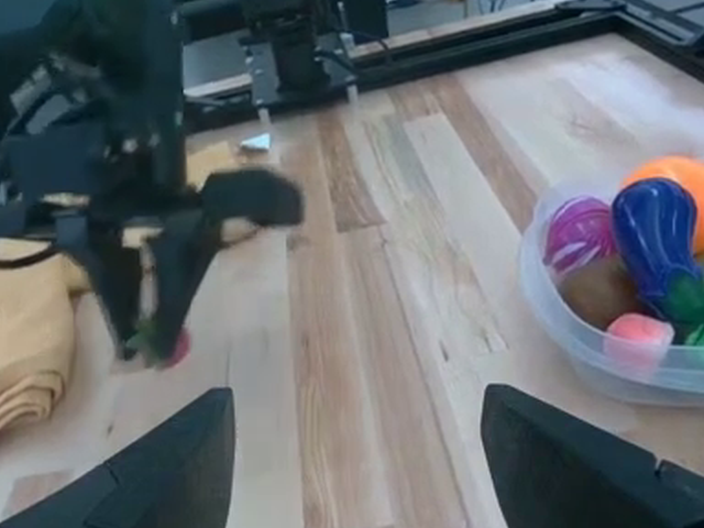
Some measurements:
**Question:** To look directly at the glossy purple eggplant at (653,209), should a person facing the camera head-on turn right or left?
Options: right | left
**Answer:** left

**Question:** Panning which way, right or left, would be a mistake if you want the glossy purple eggplant centred in the shot?
Options: left | right
**Answer:** left

